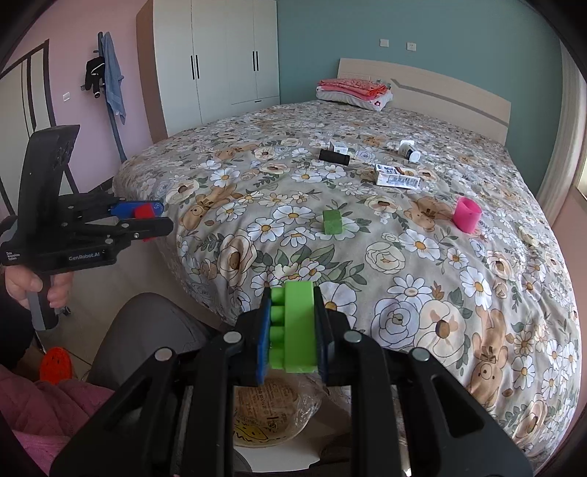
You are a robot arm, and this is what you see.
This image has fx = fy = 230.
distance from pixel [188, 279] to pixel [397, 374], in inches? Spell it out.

Twenty inches

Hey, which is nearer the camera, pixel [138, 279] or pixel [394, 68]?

Pixel [138, 279]

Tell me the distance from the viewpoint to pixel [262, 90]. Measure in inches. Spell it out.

Ninety-one inches

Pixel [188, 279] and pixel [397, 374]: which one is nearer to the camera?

Pixel [397, 374]

